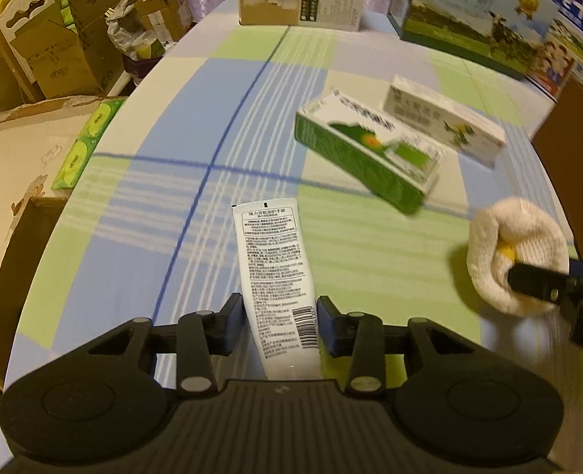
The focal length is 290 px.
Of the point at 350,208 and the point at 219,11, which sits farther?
the point at 219,11

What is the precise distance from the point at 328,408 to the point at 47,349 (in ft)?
0.678

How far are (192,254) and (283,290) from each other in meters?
0.070

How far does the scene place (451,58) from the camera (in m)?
0.350

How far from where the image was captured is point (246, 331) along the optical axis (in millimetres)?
156

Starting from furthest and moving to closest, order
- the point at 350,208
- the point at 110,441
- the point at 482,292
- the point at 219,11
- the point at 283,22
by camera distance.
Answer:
the point at 219,11 → the point at 283,22 → the point at 350,208 → the point at 482,292 → the point at 110,441

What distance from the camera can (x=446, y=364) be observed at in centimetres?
6.5

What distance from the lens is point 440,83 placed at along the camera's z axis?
1.001ft

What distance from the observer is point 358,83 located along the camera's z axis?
284 mm

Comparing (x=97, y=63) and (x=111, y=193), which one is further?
(x=97, y=63)

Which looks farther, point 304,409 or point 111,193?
point 111,193

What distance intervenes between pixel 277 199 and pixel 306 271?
5.7 cm

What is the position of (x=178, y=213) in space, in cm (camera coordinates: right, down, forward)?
(-8.1, -1.7, 19.8)

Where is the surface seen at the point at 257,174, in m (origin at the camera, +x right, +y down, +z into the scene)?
(-0.026, -0.047, 0.217)

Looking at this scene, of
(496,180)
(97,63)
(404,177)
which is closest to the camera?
(404,177)

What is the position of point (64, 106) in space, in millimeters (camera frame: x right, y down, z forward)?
(-744, -428, 663)

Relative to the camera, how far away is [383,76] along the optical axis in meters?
0.296

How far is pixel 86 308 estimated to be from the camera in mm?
160

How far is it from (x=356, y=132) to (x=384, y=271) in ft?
0.333

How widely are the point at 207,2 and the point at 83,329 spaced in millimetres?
1488

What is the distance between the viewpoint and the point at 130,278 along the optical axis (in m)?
0.173

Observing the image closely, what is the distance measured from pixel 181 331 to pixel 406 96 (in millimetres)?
252

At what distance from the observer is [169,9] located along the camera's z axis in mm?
599
